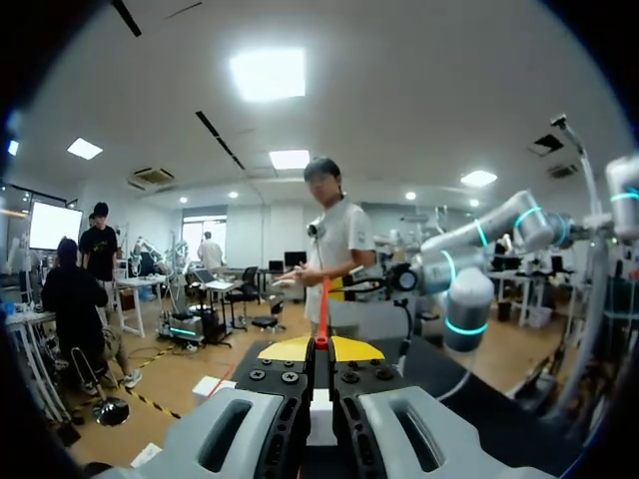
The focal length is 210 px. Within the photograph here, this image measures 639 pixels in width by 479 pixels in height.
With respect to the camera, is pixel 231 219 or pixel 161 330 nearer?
pixel 161 330

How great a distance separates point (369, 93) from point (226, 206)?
4.615 m

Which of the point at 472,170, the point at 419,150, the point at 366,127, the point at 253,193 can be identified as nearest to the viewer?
the point at 366,127

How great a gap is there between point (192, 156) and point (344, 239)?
294.4cm

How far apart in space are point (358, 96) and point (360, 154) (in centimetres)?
131.4

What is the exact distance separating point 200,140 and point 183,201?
2.940m

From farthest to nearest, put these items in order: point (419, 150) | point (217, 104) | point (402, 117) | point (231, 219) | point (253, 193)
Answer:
1. point (231, 219)
2. point (253, 193)
3. point (419, 150)
4. point (402, 117)
5. point (217, 104)

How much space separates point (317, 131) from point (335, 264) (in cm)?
203.3

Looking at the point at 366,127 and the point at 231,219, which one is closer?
the point at 366,127

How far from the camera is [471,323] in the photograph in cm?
31.7

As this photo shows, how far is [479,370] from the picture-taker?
135.6 centimetres

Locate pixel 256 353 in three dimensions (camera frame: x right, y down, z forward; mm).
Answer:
(-242, 381, 656)

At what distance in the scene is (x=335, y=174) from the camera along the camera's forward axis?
1.068 m

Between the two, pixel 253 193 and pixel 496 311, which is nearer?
pixel 496 311

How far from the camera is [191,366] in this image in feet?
5.065

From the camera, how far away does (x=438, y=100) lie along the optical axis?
155.9 centimetres

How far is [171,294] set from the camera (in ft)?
7.176

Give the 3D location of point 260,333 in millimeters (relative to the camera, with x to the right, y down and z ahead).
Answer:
(-925, 1261, 2777)

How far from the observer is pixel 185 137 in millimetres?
2020

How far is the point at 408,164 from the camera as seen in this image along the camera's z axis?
3.264 m

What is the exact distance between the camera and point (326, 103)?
5.958ft

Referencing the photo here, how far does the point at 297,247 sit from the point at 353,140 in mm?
3015

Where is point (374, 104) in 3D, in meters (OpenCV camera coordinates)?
(0.530, -1.490, 1.807)
